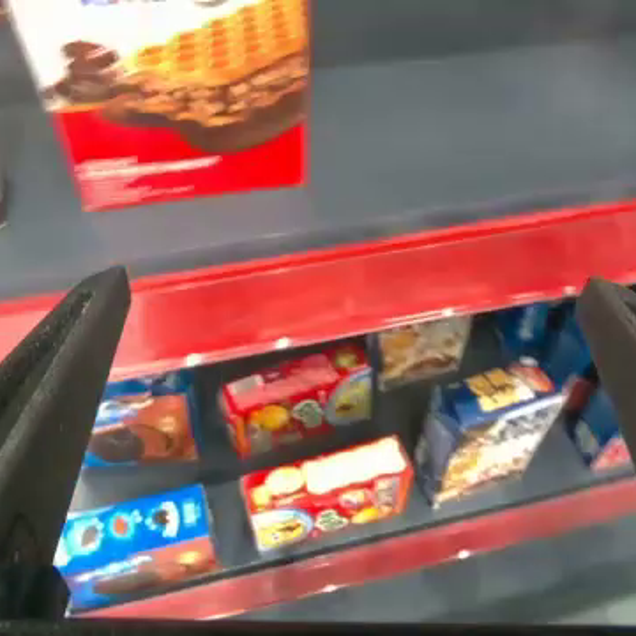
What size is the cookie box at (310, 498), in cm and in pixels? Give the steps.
Physical size: about 14.8 cm
Edge pixels: (250, 515), (410, 472)
Size in the image = sqrt((410 - 250)^2 + (515 - 472)^2) = 166 px
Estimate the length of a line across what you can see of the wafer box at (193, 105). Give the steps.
Physical size: about 9.9 cm
Edge pixels: (45, 105), (306, 105)
Size in the image = 306 - 45 = 261 px
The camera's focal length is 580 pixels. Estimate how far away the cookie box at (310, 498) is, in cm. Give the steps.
Distance = focal length * physical size / size in the image = 580 * 14.8 / 166 = 51.7 cm
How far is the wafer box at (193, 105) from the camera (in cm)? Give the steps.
Distance = focal length * physical size / size in the image = 580 * 9.9 / 261 = 22.0 cm
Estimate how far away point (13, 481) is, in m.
0.077
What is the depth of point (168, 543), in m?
0.476
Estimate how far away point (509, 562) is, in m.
0.654
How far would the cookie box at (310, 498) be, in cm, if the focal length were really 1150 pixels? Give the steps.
Distance = focal length * physical size / size in the image = 1150 * 14.8 / 166 = 102.5 cm
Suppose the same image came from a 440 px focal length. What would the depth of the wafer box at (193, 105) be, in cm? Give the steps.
Distance = focal length * physical size / size in the image = 440 * 9.9 / 261 = 16.7 cm
